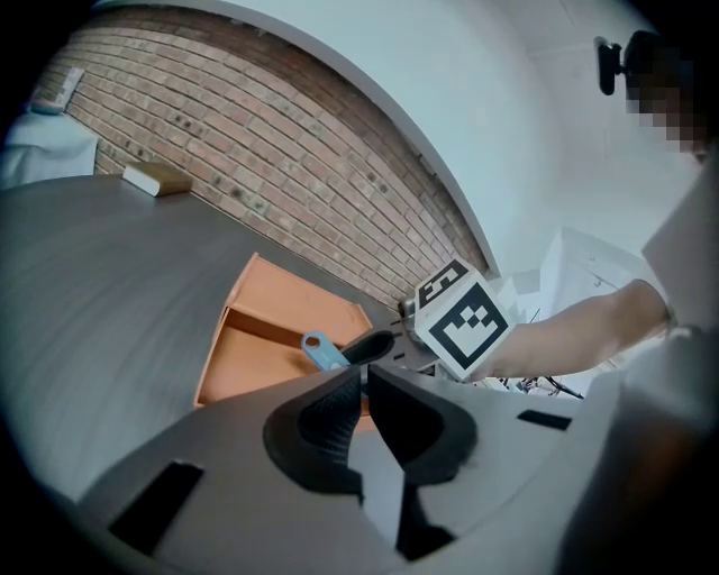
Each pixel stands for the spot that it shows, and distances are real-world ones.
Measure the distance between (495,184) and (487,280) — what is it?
72.9 cm

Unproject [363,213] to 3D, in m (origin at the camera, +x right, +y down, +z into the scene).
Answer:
(0.009, -0.302, 0.686)

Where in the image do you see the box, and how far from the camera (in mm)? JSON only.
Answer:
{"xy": [253, 344], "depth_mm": 200}

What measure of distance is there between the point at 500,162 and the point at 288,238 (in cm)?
110.4

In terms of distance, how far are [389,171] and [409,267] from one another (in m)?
0.489

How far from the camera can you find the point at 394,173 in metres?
0.644

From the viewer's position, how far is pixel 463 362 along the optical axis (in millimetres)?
114

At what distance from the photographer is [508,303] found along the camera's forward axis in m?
1.131

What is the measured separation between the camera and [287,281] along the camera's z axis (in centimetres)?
27.6

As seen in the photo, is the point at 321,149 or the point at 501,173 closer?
the point at 321,149

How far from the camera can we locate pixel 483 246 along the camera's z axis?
89.6 centimetres

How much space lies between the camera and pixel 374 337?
0.201 meters

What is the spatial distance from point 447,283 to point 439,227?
0.851m

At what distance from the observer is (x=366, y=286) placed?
855mm

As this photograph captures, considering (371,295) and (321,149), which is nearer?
(321,149)

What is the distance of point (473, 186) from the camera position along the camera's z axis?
635 mm

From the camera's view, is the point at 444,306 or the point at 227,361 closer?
the point at 444,306

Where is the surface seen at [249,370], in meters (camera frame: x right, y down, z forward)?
(-0.132, 0.101, 0.168)
